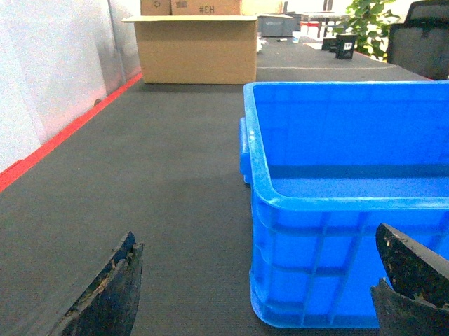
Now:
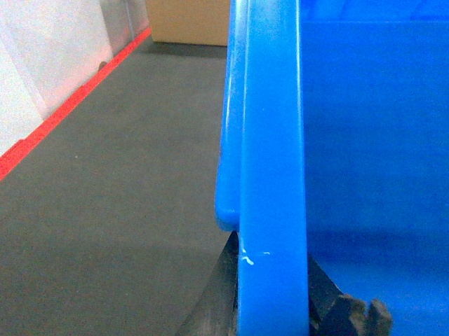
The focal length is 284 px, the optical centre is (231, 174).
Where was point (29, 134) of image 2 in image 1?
[28, 155]
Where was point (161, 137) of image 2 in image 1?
[161, 151]
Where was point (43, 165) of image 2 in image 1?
[45, 177]
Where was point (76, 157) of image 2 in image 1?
[78, 169]
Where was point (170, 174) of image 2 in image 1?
[174, 177]
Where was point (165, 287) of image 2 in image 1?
[182, 264]
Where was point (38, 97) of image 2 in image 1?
[38, 123]
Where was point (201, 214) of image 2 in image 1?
[209, 204]
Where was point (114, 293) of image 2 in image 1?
hidden
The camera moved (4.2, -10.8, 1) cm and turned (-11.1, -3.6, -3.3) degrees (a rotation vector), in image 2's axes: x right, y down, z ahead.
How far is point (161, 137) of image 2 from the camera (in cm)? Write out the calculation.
Same point in image 1: (161, 151)
Lens distortion: small
Without the rotation = (161, 151) rotated by (11.1, 3.6, 3.3) degrees = (181, 91)
Shift in y = 91 − 137 = -46 px
Pixels from centre = 91 − 174 = -83 px
Depth = (focal length × move down − pixels from centre × move ahead) / shift = (284 × (-10.8) − (-83) × 1) / (-46) = (-3067.2 − (-83)) / (-46) = -2984.2 / (-46) = 64.9 cm
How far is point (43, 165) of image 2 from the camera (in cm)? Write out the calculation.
Same point in image 1: (45, 177)
Lens distortion: small
Without the rotation = (45, 177) rotated by (11.1, 3.6, 3.3) degrees = (68, 112)
Shift in y = 112 − 165 = -53 px
Pixels from centre = 112 − 174 = -62 px
Depth = (focal length × move down − pixels from centre × move ahead) / shift = (284 × (-10.8) − (-62) × 1) / (-53) = (-3067.2 − (-62)) / (-53) = -3005.2 / (-53) = 56.7 cm
